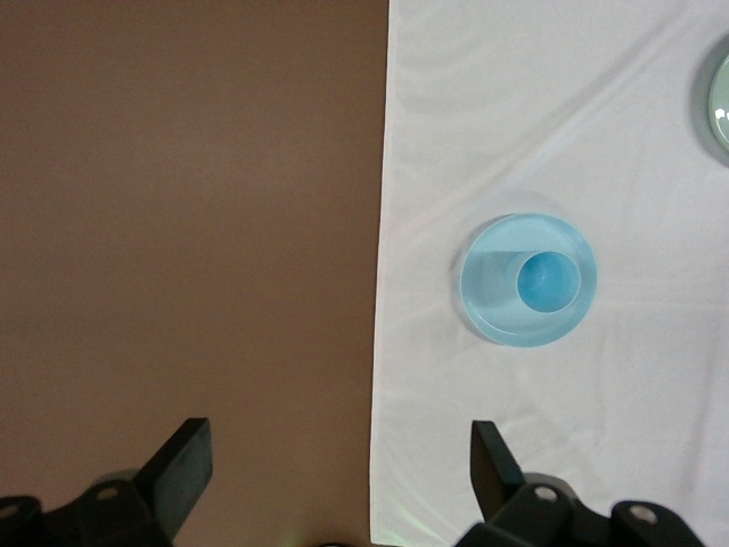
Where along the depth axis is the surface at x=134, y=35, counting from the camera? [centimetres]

Maybe 57 centimetres.

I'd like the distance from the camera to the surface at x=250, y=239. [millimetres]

It's roughly 606 millimetres from the lens.

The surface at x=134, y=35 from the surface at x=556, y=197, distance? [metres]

Looks like 0.59 metres.

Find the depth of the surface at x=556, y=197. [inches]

Around 23 inches.

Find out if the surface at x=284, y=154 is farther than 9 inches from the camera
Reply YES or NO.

YES.

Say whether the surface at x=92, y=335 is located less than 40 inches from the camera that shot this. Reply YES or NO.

YES.

